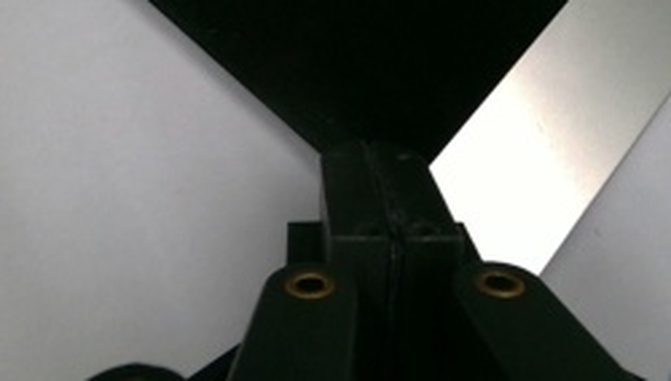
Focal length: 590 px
Seen from the camera, pixel <610, 38> lies further off than pixel <355, 103> by about 33 millimetres.
A straight line from pixel <422, 63> to pixel <250, 119> would be 33 millimetres long.
The picture puts pixel <9, 81> at a depth of 108 millimetres.
Looking through the camera, pixel <422, 63> is about 100 millimetres away.
As far as I can tell, pixel <250, 119> is 108 millimetres from the camera.
Along the camera's viewing axis, pixel <103, 71> is 112 millimetres out.
The distance from the camera to pixel <554, 60> comes out to 117 millimetres.
